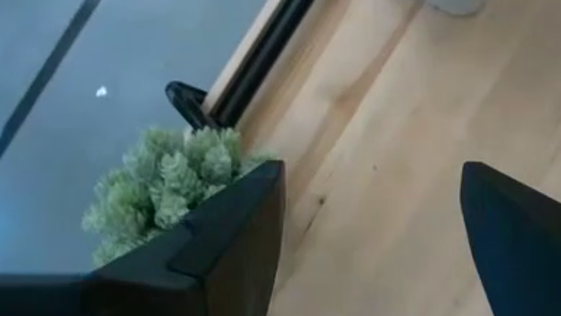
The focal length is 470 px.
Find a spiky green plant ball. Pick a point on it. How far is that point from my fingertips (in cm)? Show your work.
Where the fingertips would meet: pixel (382, 186), depth ≈ 11.0 cm
Spiky green plant ball: pixel (182, 165), depth ≈ 30.5 cm
Forward = object depth − fingertip depth = 30.5 − 11.0 = 19.5 cm
Right of the fingertips ≈ -11.2 cm
Down from the fingertips ≈ 2.1 cm
Straight-line distance = √(forward² + right² + down²) = √(19.5² + (-11.2)² + 2.1²) = 22.6 cm
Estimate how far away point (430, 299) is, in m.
0.36
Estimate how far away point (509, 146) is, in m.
0.36
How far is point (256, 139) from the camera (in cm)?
43.5
